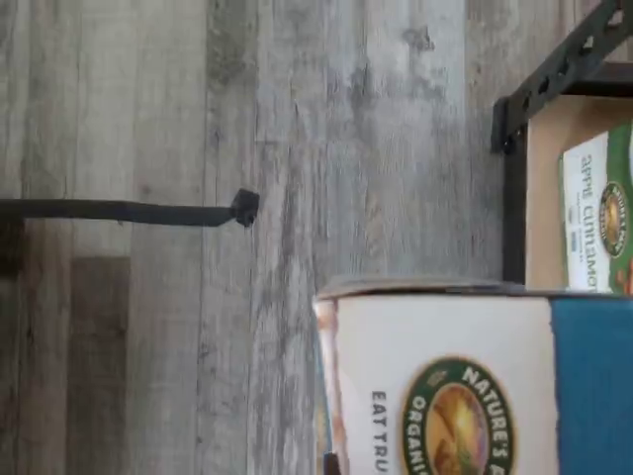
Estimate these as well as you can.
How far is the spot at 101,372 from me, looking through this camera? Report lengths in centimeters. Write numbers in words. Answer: Fifty-five centimetres
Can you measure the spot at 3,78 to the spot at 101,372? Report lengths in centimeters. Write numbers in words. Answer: Twenty-nine centimetres
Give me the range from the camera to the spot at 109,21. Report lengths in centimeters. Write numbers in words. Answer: Fifty-eight centimetres
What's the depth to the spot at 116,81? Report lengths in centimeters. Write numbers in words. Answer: Fifty-seven centimetres
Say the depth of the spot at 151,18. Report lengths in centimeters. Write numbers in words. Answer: Fifty-eight centimetres
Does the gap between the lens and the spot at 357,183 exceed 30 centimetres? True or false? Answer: True
